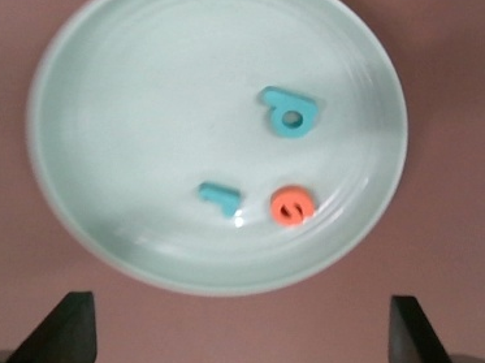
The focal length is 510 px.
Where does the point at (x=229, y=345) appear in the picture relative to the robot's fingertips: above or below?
Below
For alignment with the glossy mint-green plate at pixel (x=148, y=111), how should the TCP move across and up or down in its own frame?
Left by 6.1 centimeters / up by 5.2 centimeters
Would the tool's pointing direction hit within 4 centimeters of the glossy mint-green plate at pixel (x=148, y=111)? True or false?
False
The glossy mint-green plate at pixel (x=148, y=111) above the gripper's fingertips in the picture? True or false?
True
